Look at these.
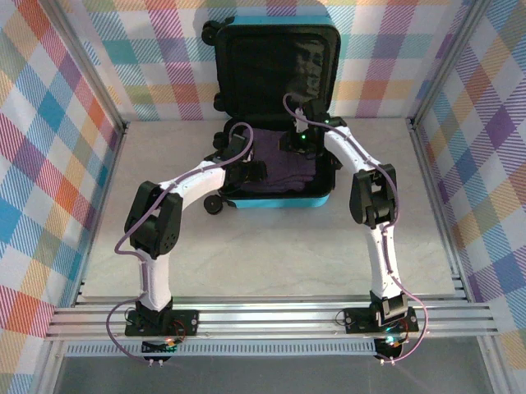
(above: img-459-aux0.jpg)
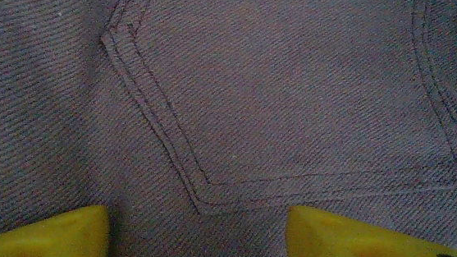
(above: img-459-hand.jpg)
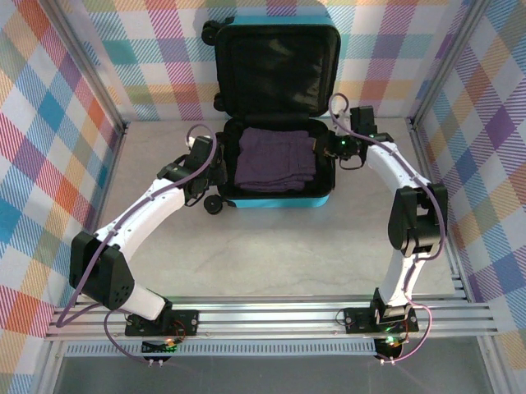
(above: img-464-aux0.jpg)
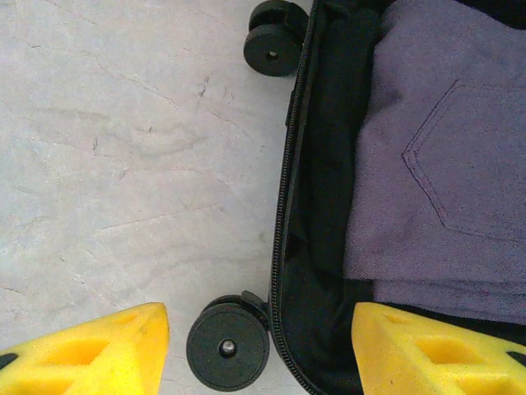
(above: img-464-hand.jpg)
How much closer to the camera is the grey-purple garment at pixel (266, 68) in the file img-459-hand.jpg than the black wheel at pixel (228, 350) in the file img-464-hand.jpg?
0.106 metres

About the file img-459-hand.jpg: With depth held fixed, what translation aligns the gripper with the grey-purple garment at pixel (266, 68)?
right by 0.024 metres, up by 0.033 metres

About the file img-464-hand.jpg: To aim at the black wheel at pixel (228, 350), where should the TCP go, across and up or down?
left by 0.021 metres, down by 0.117 metres

